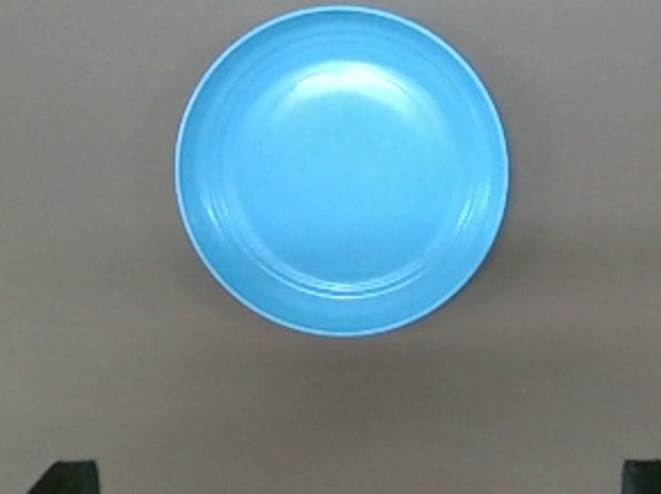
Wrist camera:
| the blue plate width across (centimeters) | 19.7 |
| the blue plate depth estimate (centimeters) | 54.2 |
